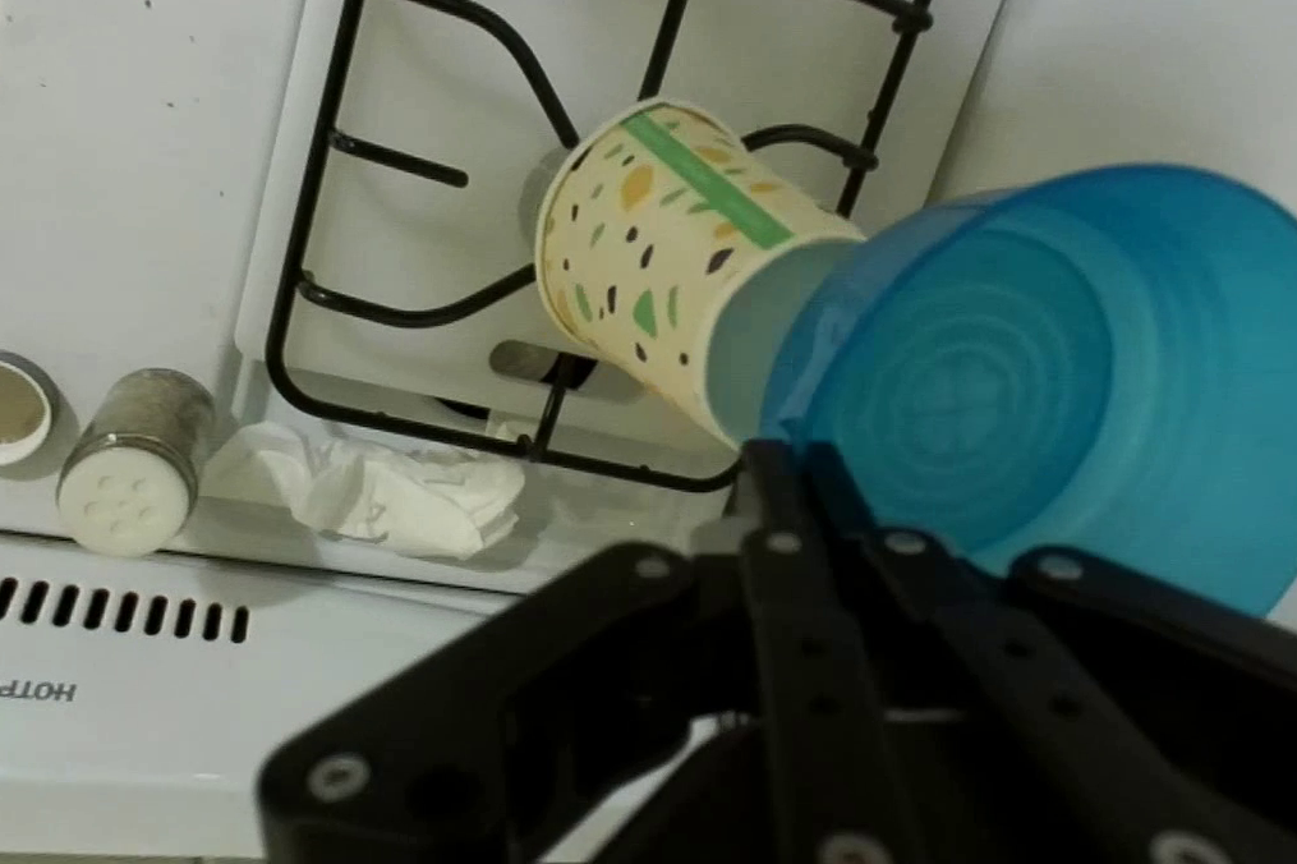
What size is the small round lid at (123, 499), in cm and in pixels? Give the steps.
Real size ≈ 3.9 cm
Opposite edges: (97, 553), (148, 451)
Apparent size = √((148 − 97)² + (553 − 451)²) = 114 px
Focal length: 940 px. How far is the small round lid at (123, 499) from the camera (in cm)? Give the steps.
Depth = focal length × real size ÷ apparent size = 940 × 3.9 ÷ 114 = 32.2 cm
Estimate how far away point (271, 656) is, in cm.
38.7
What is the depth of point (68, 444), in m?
0.383
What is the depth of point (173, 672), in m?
0.365
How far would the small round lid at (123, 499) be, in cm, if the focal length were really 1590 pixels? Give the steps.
Depth = focal length × real size ÷ apparent size = 1590 × 3.9 ÷ 114 = 54.4 cm
